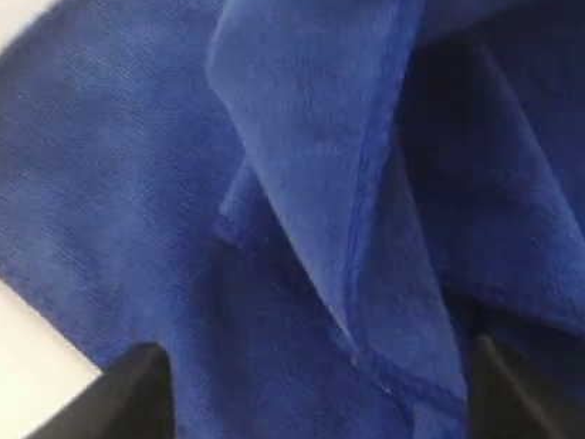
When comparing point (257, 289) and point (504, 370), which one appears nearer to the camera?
point (504, 370)

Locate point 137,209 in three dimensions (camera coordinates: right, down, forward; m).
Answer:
(-0.044, -0.003, 0.201)

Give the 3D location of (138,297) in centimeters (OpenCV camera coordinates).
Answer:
(-4.3, 2.2, 19.9)

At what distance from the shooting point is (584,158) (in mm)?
208

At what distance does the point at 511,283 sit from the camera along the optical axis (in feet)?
0.64

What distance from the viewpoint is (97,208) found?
202 mm

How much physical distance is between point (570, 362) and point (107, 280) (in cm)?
13.3

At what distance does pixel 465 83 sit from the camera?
0.673 feet

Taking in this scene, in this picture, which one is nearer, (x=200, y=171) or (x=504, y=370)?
(x=504, y=370)

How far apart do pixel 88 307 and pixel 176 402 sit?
36mm

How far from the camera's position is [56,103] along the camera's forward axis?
20.7cm

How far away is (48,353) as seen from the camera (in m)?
0.20

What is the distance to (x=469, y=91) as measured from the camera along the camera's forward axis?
0.20 metres

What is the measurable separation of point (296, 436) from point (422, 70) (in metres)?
0.11

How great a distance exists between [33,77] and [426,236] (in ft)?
0.41

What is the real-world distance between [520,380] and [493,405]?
15 mm

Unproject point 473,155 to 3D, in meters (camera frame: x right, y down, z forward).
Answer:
(0.053, -0.019, 0.202)

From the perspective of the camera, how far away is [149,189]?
20.2 cm

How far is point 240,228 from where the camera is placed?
7.77 inches

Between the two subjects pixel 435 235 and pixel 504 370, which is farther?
pixel 435 235

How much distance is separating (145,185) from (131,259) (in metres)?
0.02
